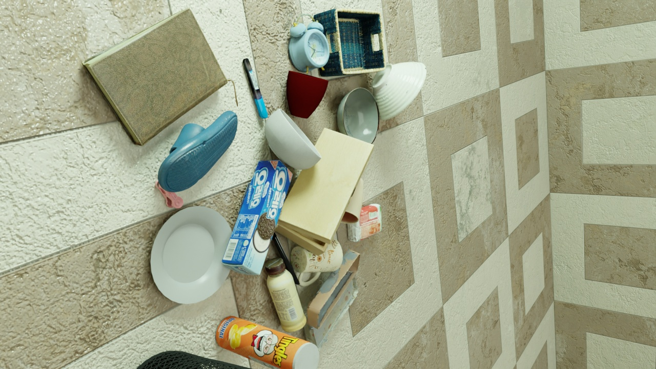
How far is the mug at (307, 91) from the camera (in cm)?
101.7
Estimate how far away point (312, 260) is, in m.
1.024
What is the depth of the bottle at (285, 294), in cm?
99.8
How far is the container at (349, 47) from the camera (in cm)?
112.2
